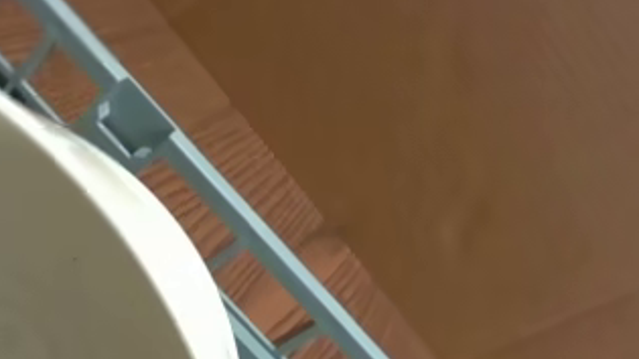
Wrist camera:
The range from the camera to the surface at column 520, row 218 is 51cm.
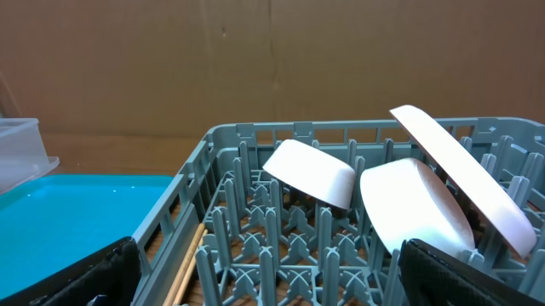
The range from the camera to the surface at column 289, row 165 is 31cm.
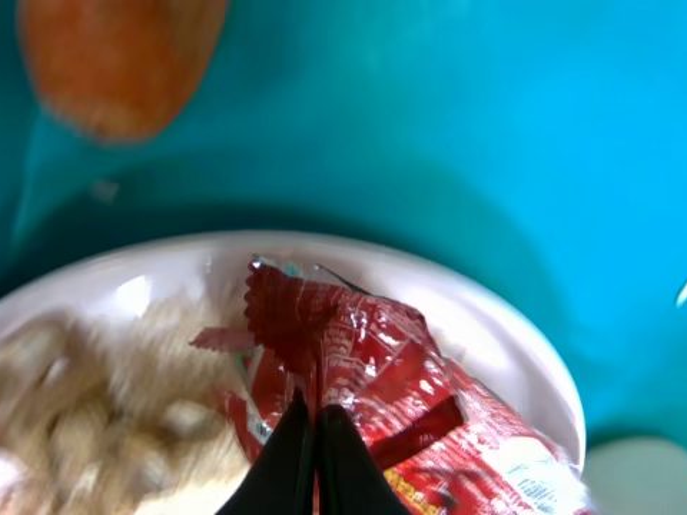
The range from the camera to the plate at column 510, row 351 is 13cm.
